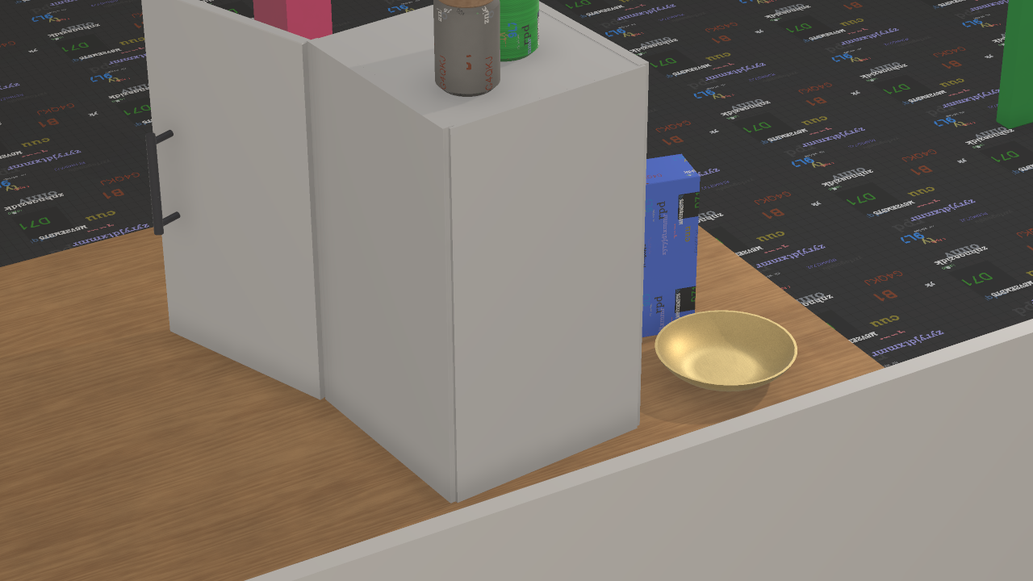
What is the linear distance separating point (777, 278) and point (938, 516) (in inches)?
83.87

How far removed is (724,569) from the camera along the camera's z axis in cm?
235.0

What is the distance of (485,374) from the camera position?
8.310 ft

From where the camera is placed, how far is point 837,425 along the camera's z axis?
234.0 cm

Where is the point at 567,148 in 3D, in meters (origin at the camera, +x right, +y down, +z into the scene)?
(0.051, -0.141, 2.469)

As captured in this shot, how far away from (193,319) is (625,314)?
529 millimetres

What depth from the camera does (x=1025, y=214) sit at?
479.7 cm

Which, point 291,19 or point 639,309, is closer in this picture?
point 639,309

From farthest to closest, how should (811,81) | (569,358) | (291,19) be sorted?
(811,81), (291,19), (569,358)

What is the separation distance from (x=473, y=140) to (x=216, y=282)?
0.51 metres

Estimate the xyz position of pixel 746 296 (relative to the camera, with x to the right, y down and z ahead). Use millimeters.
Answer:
(271, 7, 2945)

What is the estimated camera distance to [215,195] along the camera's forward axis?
2722 mm

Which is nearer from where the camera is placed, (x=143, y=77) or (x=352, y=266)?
(x=352, y=266)

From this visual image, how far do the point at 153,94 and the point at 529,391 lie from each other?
21.05 inches

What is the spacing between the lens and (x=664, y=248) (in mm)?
2815

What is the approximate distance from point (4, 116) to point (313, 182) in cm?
270.2

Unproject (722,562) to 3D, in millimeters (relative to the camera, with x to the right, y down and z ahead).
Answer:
(193, 255, 2345)

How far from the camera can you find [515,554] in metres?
2.20

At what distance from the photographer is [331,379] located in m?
2.73

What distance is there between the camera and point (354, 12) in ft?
18.43

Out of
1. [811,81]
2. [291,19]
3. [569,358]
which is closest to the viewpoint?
[569,358]

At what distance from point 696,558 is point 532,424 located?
13.30 inches

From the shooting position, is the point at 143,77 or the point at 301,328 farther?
the point at 143,77
